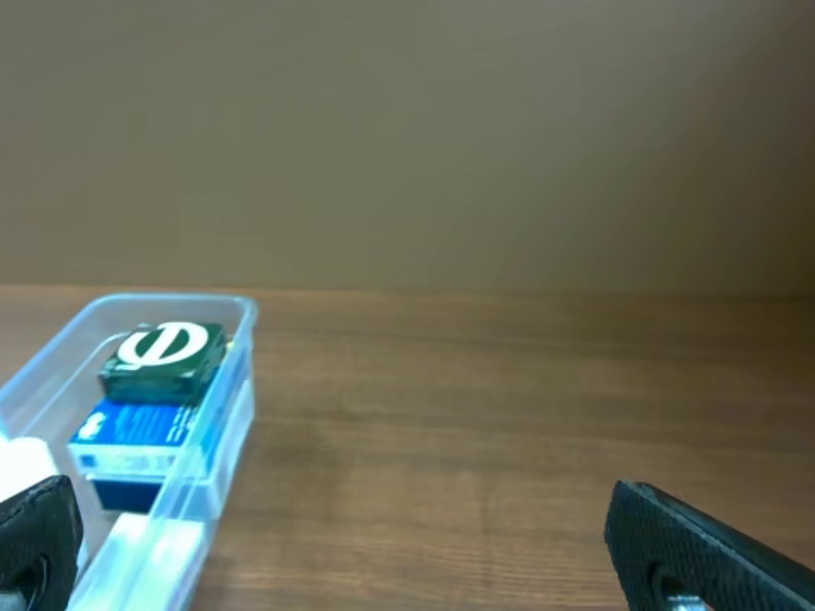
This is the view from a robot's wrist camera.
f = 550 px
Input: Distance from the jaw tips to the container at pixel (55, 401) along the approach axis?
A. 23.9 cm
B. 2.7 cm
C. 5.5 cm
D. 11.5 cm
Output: A
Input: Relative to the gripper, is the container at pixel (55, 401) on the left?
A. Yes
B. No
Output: A
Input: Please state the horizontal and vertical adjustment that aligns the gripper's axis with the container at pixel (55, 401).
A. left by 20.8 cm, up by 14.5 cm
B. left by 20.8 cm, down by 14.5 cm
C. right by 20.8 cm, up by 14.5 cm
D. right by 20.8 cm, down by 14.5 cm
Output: B
